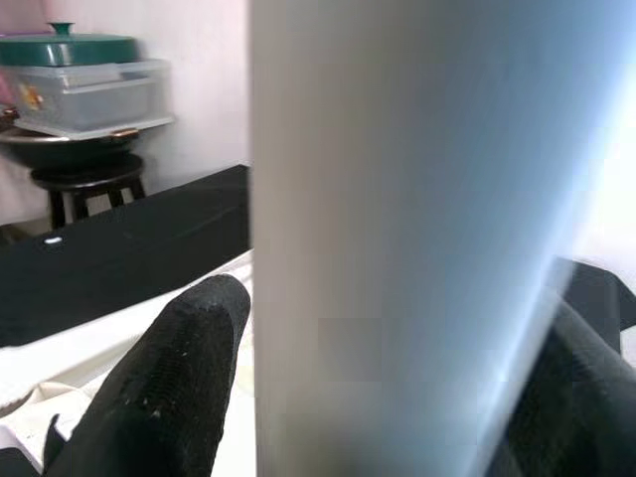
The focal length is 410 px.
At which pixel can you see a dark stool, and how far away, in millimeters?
[90,183], 906 millimeters

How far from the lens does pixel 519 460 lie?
66mm

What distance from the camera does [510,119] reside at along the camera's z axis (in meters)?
0.06

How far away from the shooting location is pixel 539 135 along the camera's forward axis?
64 mm

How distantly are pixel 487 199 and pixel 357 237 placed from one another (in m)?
0.02

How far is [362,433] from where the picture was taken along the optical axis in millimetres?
66

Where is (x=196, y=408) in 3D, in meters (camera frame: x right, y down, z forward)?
(-0.021, 0.029, 0.068)

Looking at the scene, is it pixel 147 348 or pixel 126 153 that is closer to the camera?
pixel 147 348

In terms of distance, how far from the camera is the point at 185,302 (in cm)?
8.1

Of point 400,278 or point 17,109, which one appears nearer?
point 400,278

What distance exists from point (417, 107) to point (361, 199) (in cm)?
1.6

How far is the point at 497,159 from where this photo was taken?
0.06 meters

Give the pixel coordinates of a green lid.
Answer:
(70, 48)

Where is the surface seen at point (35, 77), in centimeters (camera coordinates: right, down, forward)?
(-55.4, -31.5, 78.7)

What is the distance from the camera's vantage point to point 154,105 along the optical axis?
34.89 inches

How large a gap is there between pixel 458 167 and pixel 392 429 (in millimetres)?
43

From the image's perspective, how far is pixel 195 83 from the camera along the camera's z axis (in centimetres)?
82.0

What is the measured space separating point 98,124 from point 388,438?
0.95 m
